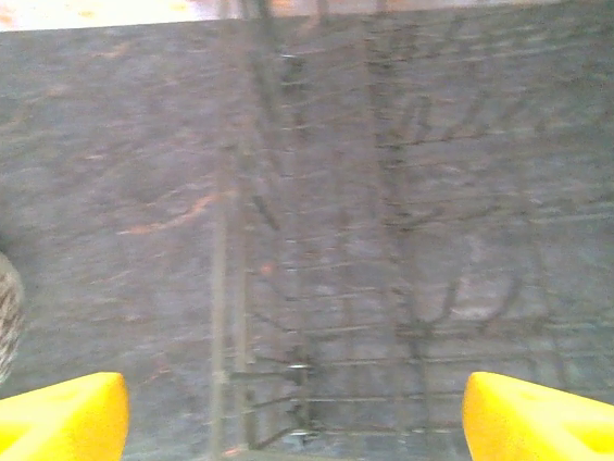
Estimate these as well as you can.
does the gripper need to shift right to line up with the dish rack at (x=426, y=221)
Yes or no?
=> Yes
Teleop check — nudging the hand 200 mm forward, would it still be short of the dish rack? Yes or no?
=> Yes
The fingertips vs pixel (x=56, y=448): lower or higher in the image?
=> Higher
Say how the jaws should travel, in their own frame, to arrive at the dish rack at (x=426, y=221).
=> Right 134 mm, then down 106 mm, then forward 327 mm
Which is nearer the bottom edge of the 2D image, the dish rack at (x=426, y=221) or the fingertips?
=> The fingertips
